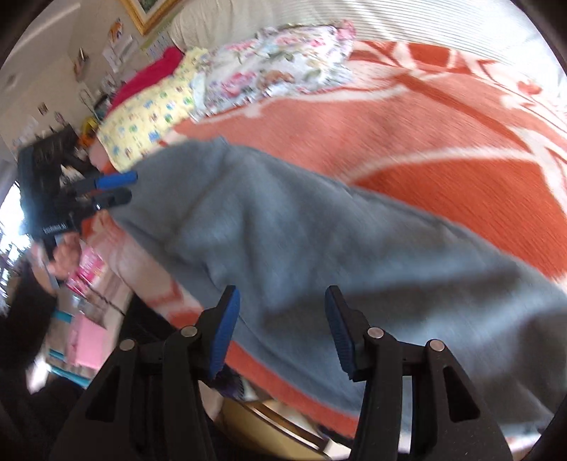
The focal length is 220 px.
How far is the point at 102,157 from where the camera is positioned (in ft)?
1.961

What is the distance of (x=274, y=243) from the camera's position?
0.663 feet

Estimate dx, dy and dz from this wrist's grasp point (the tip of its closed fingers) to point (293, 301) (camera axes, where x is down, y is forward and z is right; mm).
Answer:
(17, 39, 9)

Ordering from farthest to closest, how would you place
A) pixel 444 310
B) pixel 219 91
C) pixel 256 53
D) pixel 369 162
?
pixel 219 91 > pixel 256 53 > pixel 369 162 > pixel 444 310

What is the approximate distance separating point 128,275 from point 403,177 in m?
0.430

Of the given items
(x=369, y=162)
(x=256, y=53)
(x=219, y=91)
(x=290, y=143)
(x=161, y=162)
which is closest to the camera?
(x=369, y=162)

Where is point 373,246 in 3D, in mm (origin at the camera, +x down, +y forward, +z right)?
(9, 146, 66)

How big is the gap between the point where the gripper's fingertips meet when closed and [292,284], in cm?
4.7

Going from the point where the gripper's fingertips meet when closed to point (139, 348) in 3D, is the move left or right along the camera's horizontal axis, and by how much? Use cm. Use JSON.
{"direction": "left", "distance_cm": 5.8}

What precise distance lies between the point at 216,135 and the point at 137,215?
23.8 cm

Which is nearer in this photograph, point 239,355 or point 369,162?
point 239,355

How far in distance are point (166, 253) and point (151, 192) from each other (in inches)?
5.50

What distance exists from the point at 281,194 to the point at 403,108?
257 mm

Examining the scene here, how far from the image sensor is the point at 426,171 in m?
0.188

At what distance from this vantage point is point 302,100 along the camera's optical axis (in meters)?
0.372

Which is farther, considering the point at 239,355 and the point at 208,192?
the point at 208,192

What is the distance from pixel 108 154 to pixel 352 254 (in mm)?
721

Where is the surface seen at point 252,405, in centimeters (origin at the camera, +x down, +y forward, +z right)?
(45.7, 44.5, -7.5)

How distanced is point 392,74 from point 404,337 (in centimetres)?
50.0

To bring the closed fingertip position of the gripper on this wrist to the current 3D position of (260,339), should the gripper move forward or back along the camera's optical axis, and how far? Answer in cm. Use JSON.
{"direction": "forward", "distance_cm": 3.5}

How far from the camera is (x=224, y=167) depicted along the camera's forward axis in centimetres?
28.6

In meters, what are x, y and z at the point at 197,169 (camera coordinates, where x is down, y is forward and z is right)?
(-0.096, 0.300, -0.125)

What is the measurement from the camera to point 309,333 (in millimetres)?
150

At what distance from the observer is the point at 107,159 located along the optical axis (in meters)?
0.593

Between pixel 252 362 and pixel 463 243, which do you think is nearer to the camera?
pixel 463 243

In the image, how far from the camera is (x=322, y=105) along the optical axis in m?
0.343

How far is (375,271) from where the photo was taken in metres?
0.148
